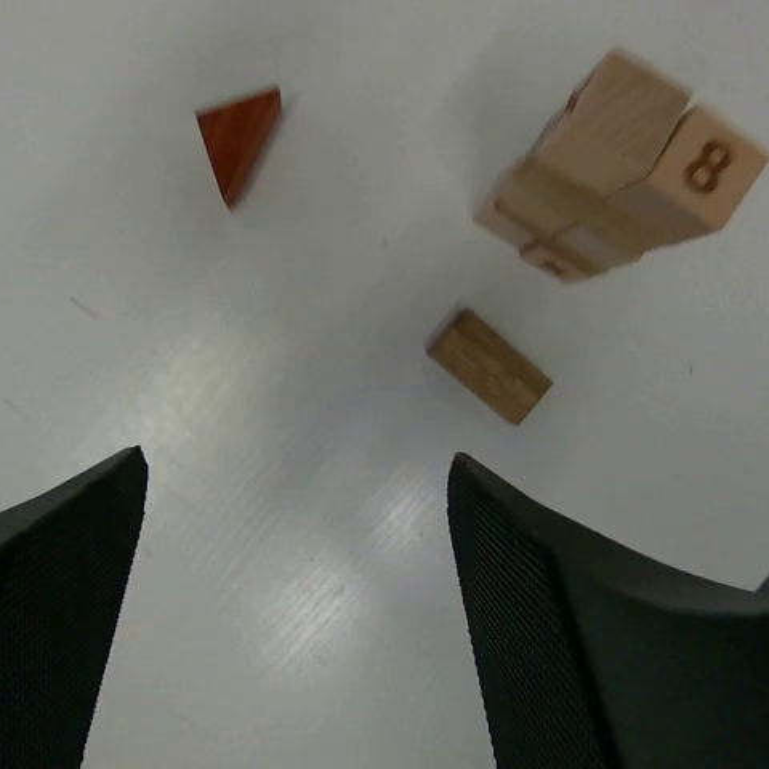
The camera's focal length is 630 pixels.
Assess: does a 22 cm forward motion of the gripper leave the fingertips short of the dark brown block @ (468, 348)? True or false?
False
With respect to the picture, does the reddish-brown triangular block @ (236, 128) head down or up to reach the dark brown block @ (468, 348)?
down
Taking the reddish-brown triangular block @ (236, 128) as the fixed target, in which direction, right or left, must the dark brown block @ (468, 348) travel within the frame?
left
